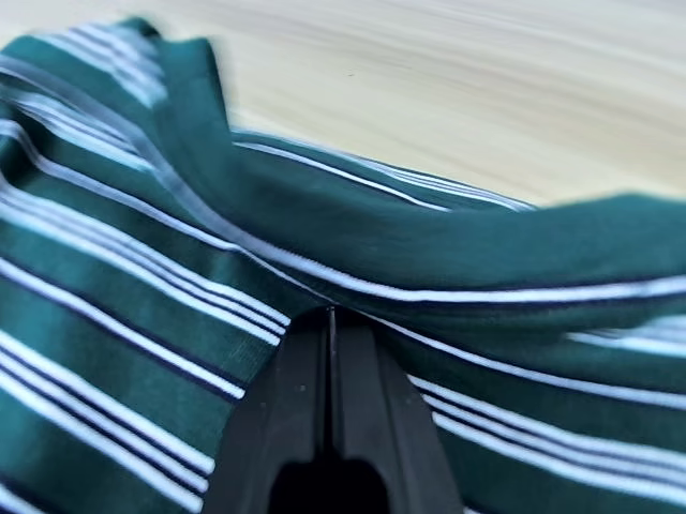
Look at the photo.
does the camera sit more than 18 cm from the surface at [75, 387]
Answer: no
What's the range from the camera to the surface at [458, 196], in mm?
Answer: 107 mm.
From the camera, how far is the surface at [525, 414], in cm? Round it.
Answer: 8 cm.
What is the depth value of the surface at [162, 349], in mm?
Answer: Approximately 91 mm.
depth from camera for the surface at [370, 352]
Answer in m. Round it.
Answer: Around 0.07 m.
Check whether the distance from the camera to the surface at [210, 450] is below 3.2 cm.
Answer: no
